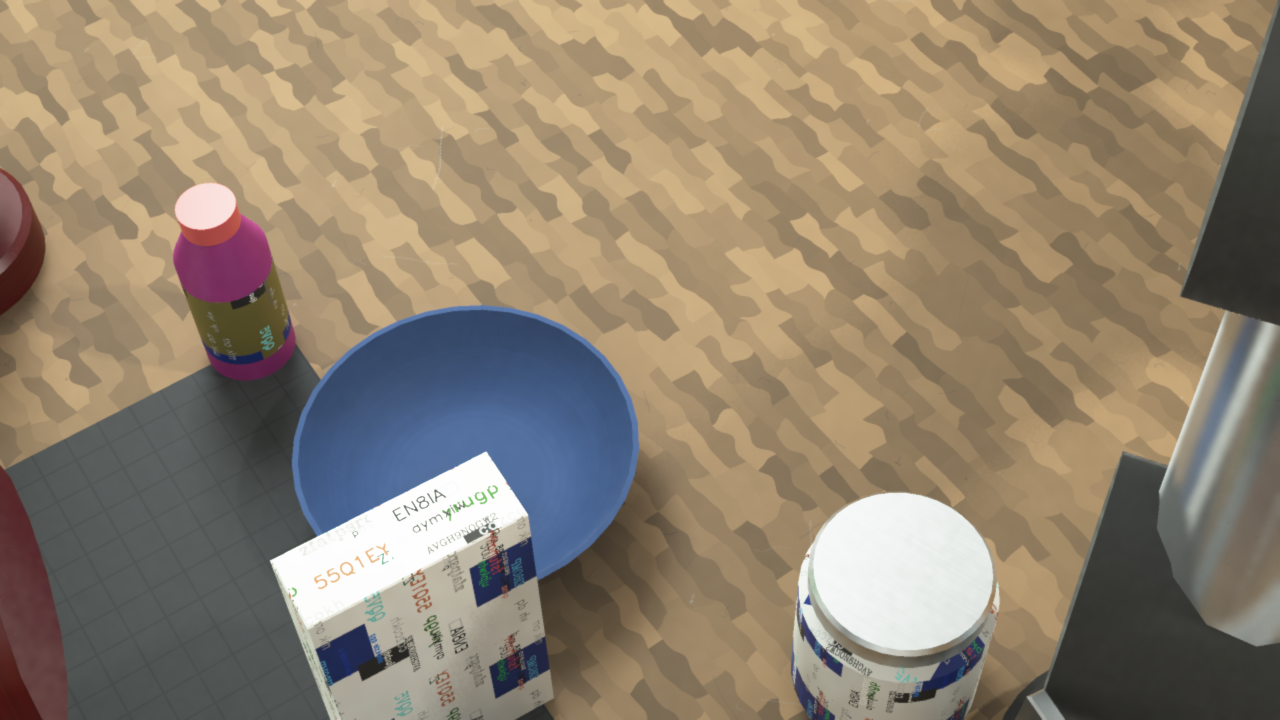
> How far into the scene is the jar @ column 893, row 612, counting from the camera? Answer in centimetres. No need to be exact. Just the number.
79
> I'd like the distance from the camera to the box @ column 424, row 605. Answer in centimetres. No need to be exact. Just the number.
75
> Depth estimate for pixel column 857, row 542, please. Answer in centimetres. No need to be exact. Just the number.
81
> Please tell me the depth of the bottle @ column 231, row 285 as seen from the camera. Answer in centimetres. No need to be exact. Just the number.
93
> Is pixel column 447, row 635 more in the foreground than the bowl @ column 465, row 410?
yes
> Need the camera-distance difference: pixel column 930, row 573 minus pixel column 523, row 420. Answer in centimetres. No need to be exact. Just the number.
-17
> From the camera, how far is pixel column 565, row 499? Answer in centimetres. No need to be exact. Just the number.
94
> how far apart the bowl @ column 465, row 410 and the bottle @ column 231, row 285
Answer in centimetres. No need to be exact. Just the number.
14
